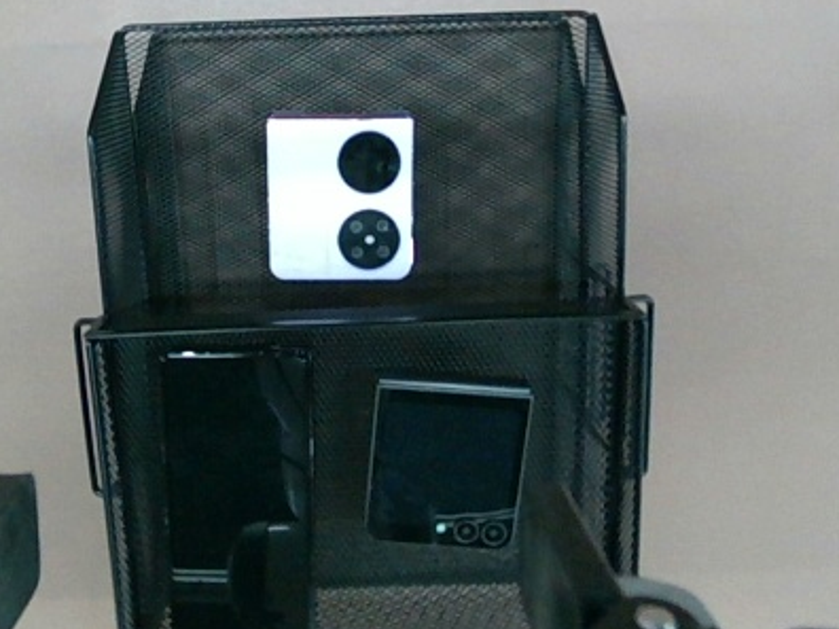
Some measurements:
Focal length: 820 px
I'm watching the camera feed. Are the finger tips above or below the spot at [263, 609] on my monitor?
Above.
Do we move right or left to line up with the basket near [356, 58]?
Right.
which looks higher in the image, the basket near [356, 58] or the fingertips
The basket near [356, 58].
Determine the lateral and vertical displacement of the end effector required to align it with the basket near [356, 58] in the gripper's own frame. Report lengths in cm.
2.4 cm right / 10.4 cm up.
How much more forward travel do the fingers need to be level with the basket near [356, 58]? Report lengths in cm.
33.8 cm.
